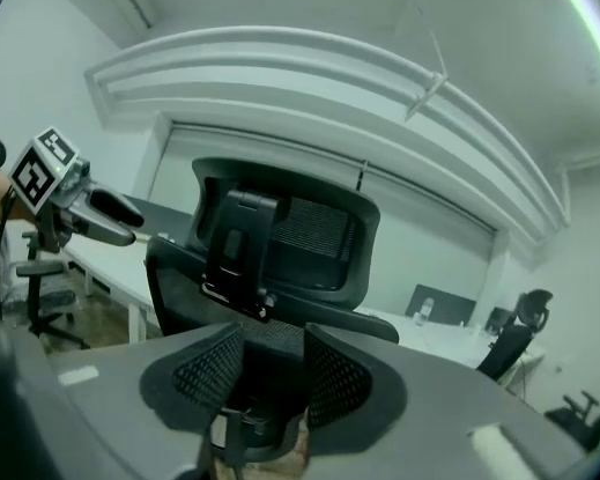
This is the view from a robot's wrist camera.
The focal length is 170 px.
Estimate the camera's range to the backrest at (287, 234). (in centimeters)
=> ~23.8 cm.
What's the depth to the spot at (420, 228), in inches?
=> ~52.6 in.
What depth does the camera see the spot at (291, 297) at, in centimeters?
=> ~22.3 cm.
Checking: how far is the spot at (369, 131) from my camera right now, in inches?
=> ~44.1 in.
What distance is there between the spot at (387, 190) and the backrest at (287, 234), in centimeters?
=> ~135.6 cm.
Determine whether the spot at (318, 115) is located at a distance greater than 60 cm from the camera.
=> Yes.
